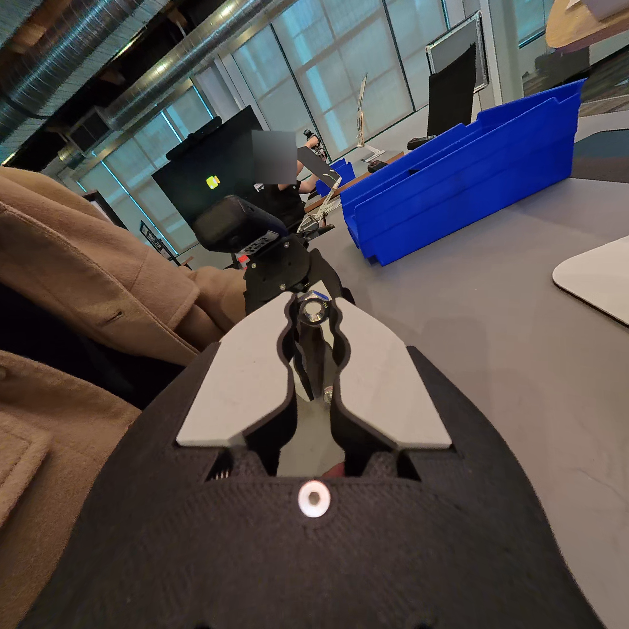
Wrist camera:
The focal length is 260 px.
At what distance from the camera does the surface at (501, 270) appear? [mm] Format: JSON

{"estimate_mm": 268}

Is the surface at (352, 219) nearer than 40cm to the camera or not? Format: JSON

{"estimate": false}

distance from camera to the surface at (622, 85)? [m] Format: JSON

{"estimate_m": 2.740}

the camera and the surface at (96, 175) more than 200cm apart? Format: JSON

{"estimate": true}

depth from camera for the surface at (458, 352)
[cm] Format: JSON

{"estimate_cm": 21.5}

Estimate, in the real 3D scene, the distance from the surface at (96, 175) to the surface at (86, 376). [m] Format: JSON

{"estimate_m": 6.276}

